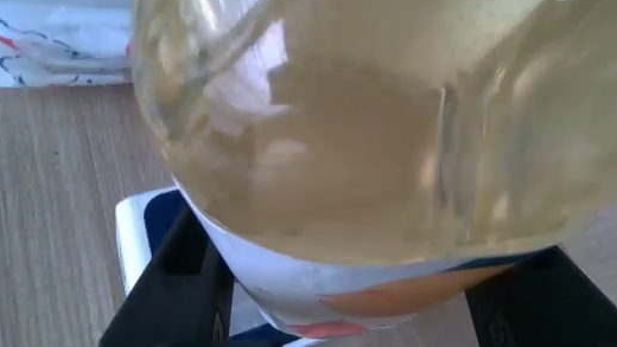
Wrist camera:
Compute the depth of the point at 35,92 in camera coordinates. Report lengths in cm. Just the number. 24.8
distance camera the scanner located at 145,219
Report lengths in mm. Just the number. 177
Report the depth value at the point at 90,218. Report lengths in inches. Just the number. 8.8
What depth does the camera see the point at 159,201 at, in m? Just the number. 0.183
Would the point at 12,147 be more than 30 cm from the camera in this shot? no
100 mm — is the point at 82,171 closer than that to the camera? no
